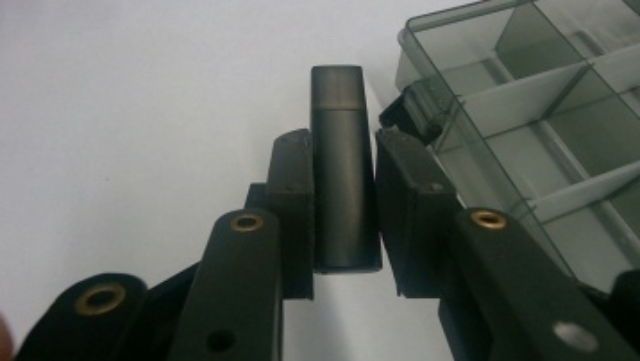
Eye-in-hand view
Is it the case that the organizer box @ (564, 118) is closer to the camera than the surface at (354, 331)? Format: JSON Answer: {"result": false}
